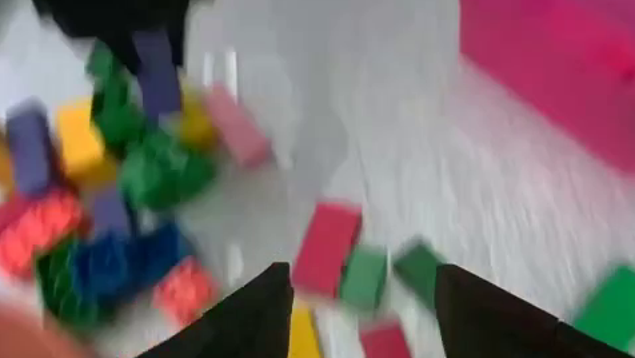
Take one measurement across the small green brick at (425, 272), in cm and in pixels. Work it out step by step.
Actual size ≈ 2.5 cm
Edge pixels: (410, 287), (440, 258)
Size in the image = √((440 − 410)² + (287 − 258)²) = 42 px
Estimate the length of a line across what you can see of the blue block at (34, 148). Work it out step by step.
Actual size ≈ 2.8 cm
Edge pixels: (11, 153), (51, 145)
Size in the image = √((51 − 11)² + (153 − 145)²) = 41 px
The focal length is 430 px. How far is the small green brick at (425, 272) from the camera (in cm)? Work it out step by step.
Distance from the camera = focal length × actual size ÷ size in the image = 430 × 2.5 ÷ 42 = 25.6 cm
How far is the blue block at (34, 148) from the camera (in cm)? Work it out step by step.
Distance from the camera = focal length × actual size ÷ size in the image = 430 × 2.8 ÷ 41 = 29.4 cm
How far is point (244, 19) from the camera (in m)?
0.39
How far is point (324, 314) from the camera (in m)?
0.27
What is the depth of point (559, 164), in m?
0.29
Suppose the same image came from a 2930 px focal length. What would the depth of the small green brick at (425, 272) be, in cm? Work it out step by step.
Distance from the camera = focal length × actual size ÷ size in the image = 2930 × 2.5 ÷ 42 = 174.4 cm
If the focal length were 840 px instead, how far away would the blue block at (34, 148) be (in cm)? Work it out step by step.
Distance from the camera = focal length × actual size ÷ size in the image = 840 × 2.8 ÷ 41 = 57.4 cm
